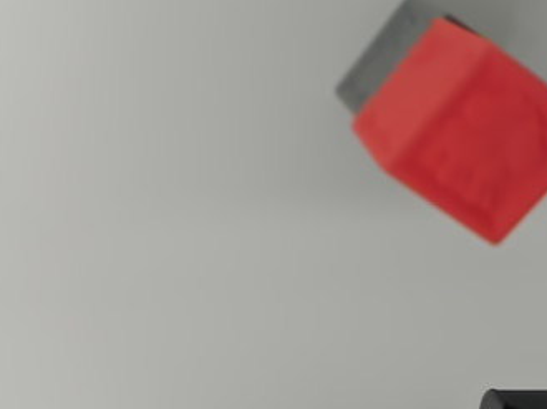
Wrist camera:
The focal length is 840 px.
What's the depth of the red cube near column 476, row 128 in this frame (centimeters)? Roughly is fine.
29
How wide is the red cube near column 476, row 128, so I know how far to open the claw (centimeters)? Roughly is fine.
7
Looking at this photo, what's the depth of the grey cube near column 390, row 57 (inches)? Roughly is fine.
14
